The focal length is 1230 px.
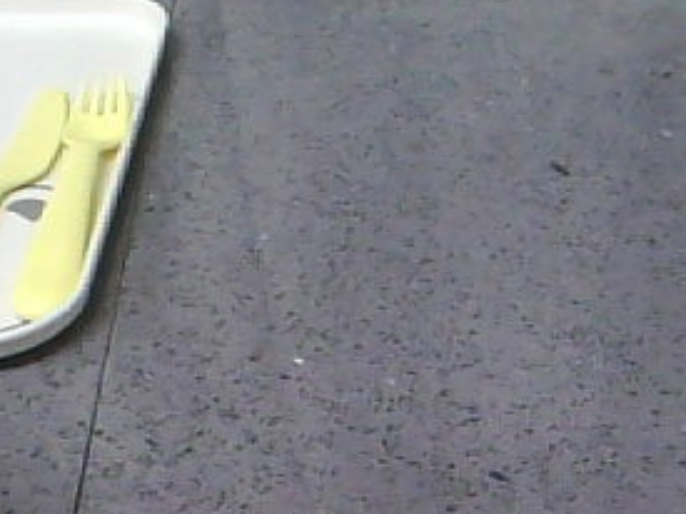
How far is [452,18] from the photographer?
24.11 inches

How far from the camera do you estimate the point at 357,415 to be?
38.1cm

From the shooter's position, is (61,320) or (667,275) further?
(667,275)

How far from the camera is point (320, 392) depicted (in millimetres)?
390

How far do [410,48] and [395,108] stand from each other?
5.8 cm

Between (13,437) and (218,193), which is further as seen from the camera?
(218,193)

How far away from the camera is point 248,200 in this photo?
18.91 inches

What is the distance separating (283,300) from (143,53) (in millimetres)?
194

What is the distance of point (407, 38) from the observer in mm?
595

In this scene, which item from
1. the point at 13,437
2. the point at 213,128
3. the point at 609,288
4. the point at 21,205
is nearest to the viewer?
the point at 13,437

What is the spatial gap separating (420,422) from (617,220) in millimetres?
136

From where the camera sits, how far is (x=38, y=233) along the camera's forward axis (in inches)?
17.57

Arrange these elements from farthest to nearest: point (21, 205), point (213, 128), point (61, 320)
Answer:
1. point (213, 128)
2. point (21, 205)
3. point (61, 320)

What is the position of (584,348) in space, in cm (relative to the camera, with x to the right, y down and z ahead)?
(8.0, 3.0, 40.7)

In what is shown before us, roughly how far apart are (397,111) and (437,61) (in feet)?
0.164

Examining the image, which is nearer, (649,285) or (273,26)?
(649,285)

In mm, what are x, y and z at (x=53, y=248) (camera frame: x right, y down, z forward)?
(-103, -3, 436)

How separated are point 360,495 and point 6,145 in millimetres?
239

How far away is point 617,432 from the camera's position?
37.4cm

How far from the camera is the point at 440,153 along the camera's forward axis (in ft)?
1.671

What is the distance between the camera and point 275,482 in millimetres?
358

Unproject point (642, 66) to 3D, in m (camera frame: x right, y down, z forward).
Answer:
(0.136, -0.086, 0.569)

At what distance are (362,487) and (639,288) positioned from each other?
13.7 cm
